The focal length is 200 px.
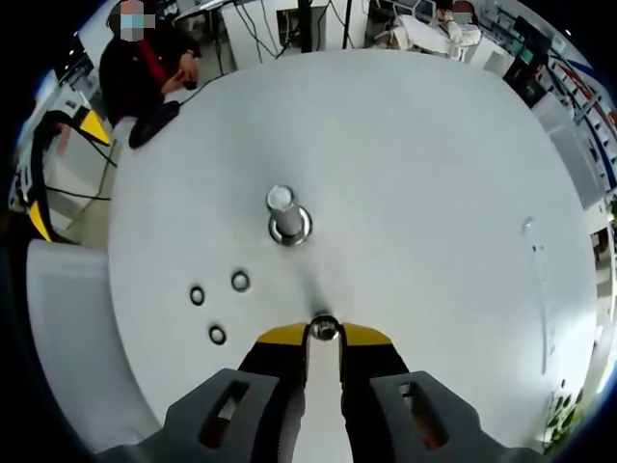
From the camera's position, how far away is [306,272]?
0.171 metres

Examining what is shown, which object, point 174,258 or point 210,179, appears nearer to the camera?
point 174,258

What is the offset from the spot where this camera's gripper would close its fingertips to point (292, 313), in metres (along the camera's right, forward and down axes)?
(-0.024, 0.036, 0.003)

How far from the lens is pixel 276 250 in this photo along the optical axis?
176mm

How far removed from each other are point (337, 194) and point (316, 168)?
0.036 m

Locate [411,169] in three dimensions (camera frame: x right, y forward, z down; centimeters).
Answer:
(10.4, 19.8, -7.3)

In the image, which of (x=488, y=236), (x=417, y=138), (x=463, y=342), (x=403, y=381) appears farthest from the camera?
(x=417, y=138)

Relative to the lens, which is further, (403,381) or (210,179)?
(210,179)

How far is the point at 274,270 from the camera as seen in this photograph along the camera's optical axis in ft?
0.562

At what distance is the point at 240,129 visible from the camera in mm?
216

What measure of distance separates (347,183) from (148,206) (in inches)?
9.46

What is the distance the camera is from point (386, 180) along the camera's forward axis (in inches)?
7.63

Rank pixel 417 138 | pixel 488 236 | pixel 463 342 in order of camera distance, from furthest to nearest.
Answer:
pixel 417 138 > pixel 488 236 > pixel 463 342

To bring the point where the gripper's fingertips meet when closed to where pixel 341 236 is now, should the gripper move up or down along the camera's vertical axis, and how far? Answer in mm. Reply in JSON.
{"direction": "up", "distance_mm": 61}

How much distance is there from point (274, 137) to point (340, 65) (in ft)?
0.676

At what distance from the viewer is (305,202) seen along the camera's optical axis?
7.40 inches

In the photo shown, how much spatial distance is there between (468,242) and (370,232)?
0.115 metres

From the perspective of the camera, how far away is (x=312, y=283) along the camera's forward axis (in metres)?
0.168

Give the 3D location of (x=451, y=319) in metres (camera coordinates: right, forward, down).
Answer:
(0.132, 0.156, 0.082)

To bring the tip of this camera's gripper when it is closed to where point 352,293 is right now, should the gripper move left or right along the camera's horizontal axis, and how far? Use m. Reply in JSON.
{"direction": "right", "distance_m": 0.026}

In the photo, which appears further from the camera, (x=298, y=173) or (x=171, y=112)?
(x=171, y=112)

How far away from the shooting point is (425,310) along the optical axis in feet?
0.524

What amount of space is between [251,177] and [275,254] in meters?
0.084

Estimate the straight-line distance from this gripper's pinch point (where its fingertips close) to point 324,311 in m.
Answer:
0.036

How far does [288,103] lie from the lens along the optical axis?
227 mm

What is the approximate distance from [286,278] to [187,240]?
4.37 inches

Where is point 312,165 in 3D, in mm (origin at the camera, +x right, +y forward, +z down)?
(-3, 199, -72)
